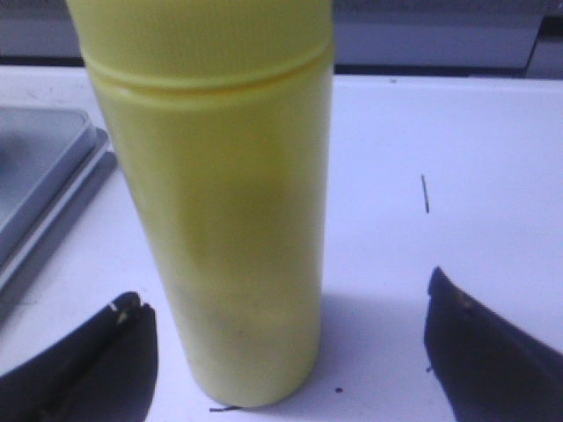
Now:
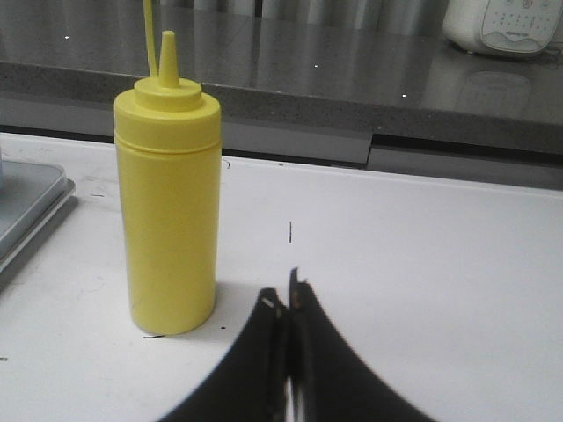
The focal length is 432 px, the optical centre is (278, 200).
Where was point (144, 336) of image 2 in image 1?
[211, 407]
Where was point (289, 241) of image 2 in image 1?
[426, 210]
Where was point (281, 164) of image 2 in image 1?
[393, 81]
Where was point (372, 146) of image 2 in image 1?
[539, 38]
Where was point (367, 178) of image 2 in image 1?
[531, 91]
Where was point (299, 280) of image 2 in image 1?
[455, 285]
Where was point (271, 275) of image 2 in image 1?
[406, 277]
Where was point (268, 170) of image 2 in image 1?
[376, 90]
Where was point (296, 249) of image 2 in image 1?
[438, 224]
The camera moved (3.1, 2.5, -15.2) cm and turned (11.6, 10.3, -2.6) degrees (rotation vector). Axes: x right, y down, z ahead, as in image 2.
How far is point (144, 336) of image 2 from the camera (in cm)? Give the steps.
In image 1: (211, 407)
Lens distortion: small
Corrected for the turn = (211, 407) rotated by (-11.6, -10.3, 2.6) degrees = (99, 537)
Parallax in y = 537 − 336 = 201 px
Pixels from centre = 537 − 200 = 337 px
Depth = (focal length × move down − pixels from centre × move ahead) / parallax = (432 × 2.5 − 337 × (-15.2)) / 201 = (1080 − (-5122.4)) / 201 = 6202.4 / 201 = 30.9 cm
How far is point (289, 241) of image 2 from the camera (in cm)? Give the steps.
In image 1: (426, 210)
Lens distortion: small
Corrected for the turn = (426, 210) rotated by (-11.6, -10.3, 2.6) degrees = (343, 302)
Parallax in y = 302 − 241 = 61 px
Pixels from centre = 302 − 200 = 102 px
Depth = (focal length × move down − pixels from centre × move ahead) / parallax = (432 × 2.5 − 102 × (-15.2)) / 61 = (1080 − (-1550.4)) / 61 = 2630.4 / 61 = 43.1 cm
